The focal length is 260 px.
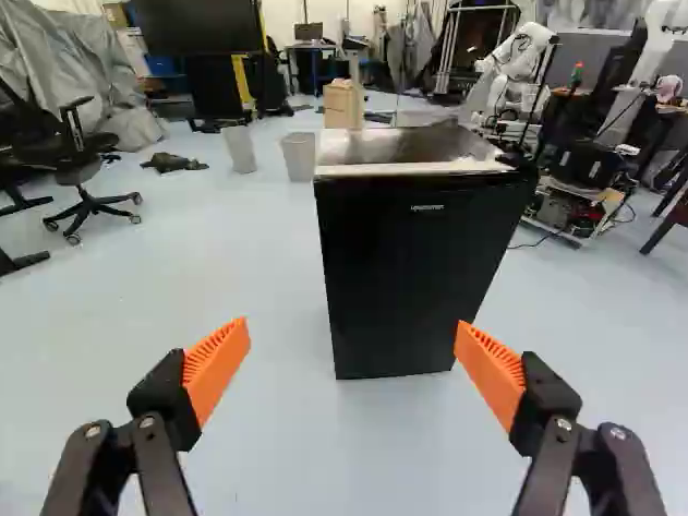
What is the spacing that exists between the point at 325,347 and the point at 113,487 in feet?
3.47

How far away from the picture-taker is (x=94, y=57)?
2858mm

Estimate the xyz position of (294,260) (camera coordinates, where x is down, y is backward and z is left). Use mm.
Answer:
(16, -1606, 297)

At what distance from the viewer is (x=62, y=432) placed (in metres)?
0.88

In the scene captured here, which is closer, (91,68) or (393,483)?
(393,483)

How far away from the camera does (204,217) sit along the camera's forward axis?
2070 millimetres

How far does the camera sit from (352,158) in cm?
61.3

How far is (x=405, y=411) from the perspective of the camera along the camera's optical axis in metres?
0.90

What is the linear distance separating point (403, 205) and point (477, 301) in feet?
1.35

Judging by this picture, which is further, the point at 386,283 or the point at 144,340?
the point at 144,340

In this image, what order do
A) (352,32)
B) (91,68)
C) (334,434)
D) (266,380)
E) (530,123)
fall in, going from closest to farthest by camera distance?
1. (334,434)
2. (266,380)
3. (530,123)
4. (91,68)
5. (352,32)

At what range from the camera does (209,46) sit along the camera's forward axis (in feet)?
10.96

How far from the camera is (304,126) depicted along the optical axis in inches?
172.93

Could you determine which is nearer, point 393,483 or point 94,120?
point 393,483

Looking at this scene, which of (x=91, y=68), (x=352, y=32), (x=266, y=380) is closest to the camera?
(x=266, y=380)

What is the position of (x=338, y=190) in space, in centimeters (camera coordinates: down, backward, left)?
(-13.5, -52.9, 1.0)

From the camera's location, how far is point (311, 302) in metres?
1.32

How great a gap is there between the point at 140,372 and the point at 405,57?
8788mm

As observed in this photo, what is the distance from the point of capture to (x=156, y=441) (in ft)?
0.31

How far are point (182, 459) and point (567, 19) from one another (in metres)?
4.62

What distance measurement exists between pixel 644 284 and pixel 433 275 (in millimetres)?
1602

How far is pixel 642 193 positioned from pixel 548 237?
58.00 inches

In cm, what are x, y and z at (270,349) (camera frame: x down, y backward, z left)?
(39.5, -111.8, 31.3)
